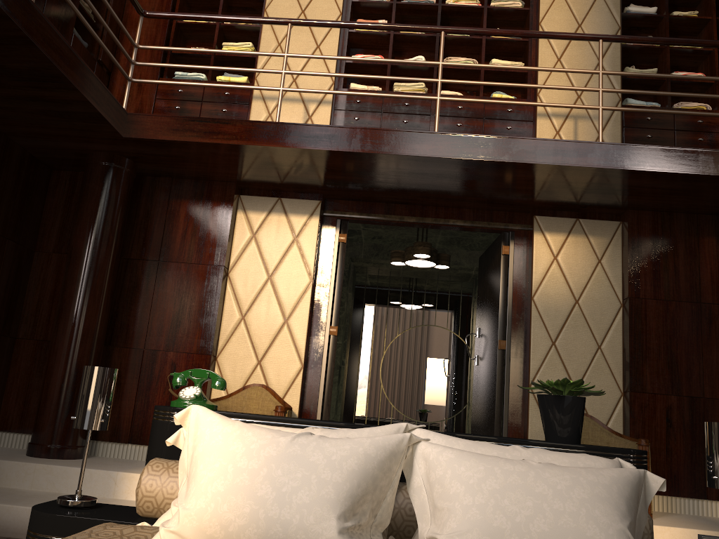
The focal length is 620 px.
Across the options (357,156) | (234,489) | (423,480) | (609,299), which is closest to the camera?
(234,489)

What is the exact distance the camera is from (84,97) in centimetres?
332

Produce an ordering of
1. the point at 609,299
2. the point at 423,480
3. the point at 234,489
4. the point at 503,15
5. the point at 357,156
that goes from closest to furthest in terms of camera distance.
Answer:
the point at 234,489, the point at 423,480, the point at 357,156, the point at 609,299, the point at 503,15

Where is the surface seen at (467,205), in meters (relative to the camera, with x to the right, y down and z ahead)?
(0.77, -0.45, 4.45)

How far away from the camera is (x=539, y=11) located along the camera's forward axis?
4713 millimetres

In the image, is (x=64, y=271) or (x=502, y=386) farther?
(x=502, y=386)

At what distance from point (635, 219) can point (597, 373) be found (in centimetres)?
107

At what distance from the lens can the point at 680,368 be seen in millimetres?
3960

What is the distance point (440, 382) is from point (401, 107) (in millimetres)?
2702

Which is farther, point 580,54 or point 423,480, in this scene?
point 580,54

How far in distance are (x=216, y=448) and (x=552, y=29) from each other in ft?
14.4

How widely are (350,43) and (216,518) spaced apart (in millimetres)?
4534

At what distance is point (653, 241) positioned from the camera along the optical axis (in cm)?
416

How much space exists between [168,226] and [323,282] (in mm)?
1150

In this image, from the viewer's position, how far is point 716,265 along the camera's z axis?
13.5 feet

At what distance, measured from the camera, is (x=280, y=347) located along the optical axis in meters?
4.20

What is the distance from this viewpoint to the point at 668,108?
4553 mm

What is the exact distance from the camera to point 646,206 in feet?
13.6

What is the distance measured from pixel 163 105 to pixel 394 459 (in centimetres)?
411

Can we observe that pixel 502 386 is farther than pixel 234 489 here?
Yes

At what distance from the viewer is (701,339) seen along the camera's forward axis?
401 cm

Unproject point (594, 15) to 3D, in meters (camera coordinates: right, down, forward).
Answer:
(1.76, -1.90, 4.67)

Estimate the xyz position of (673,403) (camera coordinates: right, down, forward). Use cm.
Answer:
(197, 85, 392)
